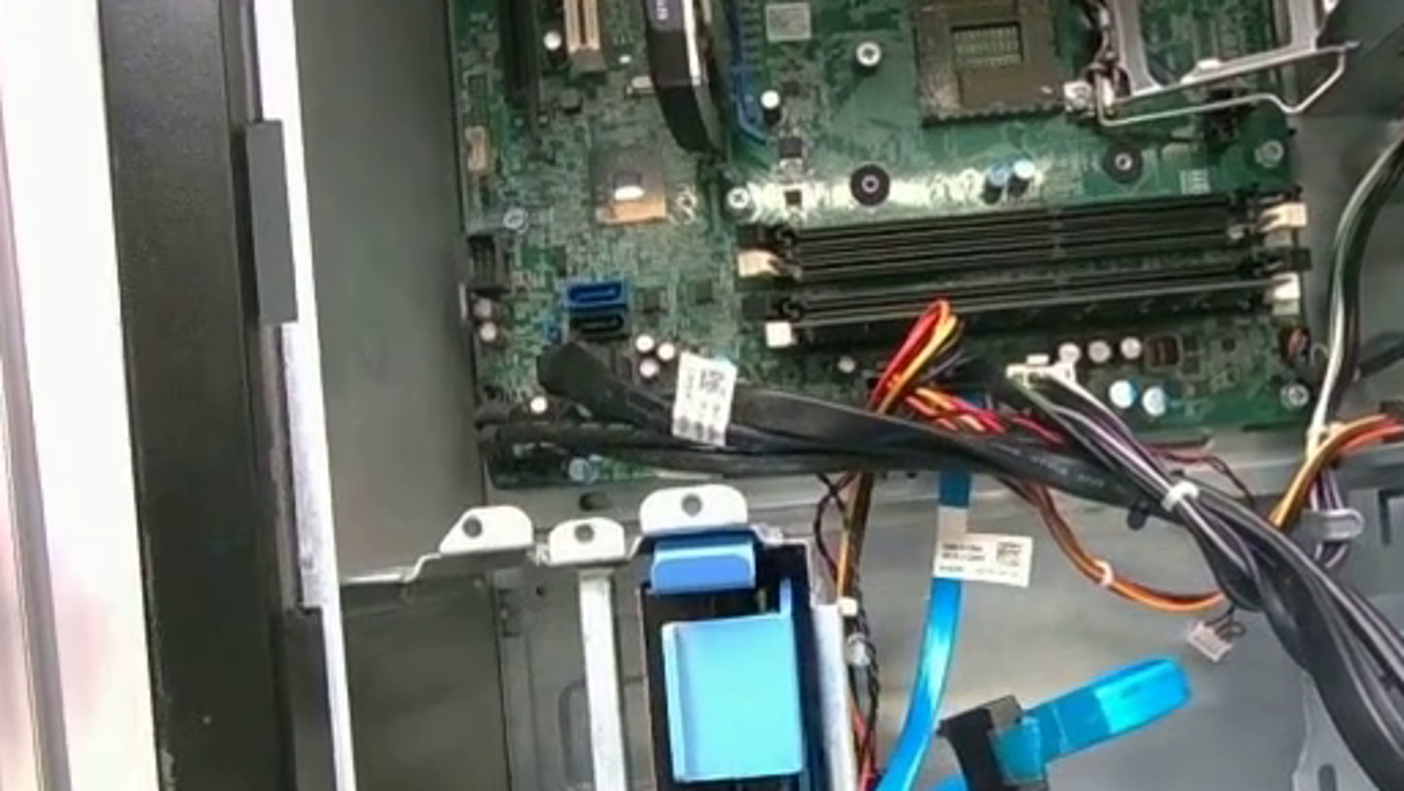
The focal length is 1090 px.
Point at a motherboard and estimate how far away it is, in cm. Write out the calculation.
Position in the image: (800, 86)
Opposite edges: (461, 134), (1290, 134)
Apparent span = 1290 − 461 = 829 px
Real span ≈ 24.2 cm
Distance from the camera = focal length × real span ÷ apparent span = 1090 × 24.2 ÷ 829 = 31.8 cm
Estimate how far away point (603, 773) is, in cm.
17.9
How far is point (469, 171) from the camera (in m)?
0.317
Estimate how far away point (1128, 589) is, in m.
0.310
